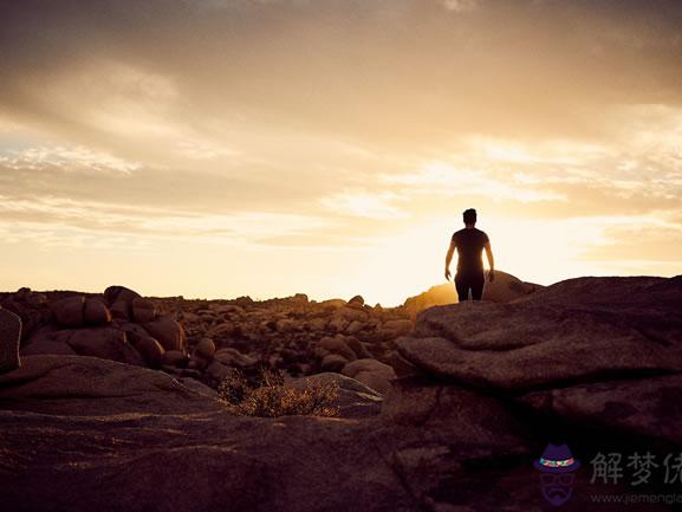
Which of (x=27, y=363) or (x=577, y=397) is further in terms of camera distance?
(x=27, y=363)

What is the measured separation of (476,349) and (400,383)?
1.08m

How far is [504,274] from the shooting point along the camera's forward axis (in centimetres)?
2139

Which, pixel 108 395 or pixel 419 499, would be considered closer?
pixel 419 499

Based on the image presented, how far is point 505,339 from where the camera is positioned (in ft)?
21.6

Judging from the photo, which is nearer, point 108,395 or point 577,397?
point 577,397

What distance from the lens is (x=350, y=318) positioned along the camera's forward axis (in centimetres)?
2742

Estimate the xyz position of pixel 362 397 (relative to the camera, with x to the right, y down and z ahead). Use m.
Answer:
(0.42, 2.79, 11.74)

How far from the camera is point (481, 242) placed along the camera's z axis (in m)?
12.8

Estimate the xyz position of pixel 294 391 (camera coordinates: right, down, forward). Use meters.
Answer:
(-0.78, 2.29, 10.08)

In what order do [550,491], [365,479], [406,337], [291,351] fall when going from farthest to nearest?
[291,351] > [406,337] > [365,479] > [550,491]

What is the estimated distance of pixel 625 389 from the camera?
17.3 ft

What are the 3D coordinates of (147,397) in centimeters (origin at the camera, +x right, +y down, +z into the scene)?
(-365, 268, 1131)

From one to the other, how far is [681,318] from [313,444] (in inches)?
159

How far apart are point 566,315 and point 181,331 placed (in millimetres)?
13883

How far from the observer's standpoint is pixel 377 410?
10.2 m

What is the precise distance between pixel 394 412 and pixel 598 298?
3.00 meters

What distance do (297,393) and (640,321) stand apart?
19.8 ft

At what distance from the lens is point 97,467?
6.05m

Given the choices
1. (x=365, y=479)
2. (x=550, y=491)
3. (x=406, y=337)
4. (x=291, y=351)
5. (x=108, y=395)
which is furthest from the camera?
(x=291, y=351)

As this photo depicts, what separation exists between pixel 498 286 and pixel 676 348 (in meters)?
15.3

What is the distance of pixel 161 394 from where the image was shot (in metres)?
11.6

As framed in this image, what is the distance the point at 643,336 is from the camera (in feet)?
19.0
